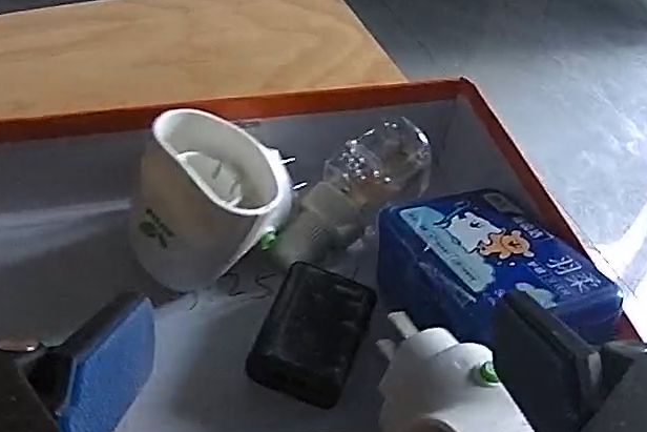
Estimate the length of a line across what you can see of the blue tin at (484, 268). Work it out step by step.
Actual size ≈ 7.6 cm
Edge pixels: (377, 268), (600, 268)
Size in the image = 600 - 377 = 223 px
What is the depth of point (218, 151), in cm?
26.0
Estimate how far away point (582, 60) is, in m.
1.102
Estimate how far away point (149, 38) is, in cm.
37.8
